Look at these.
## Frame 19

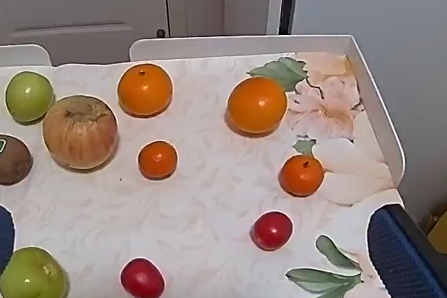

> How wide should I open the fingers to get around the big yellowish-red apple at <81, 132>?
7.2cm
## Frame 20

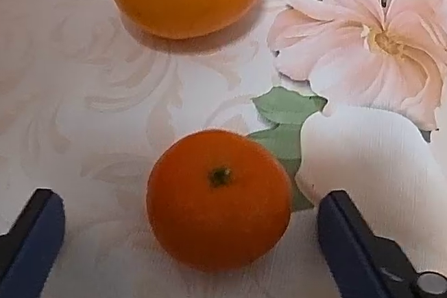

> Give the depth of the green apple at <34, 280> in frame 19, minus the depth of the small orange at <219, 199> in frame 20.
19.4cm
